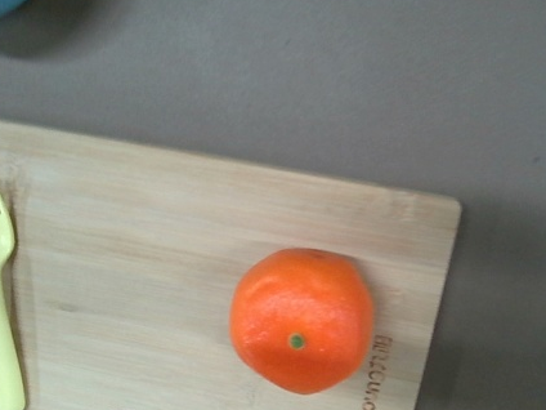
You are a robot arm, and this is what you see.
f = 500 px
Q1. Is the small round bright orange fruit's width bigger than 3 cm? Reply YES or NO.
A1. YES

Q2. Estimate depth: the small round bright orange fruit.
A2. 24.0 cm

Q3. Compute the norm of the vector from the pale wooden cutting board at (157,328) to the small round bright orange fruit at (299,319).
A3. 11.4 cm

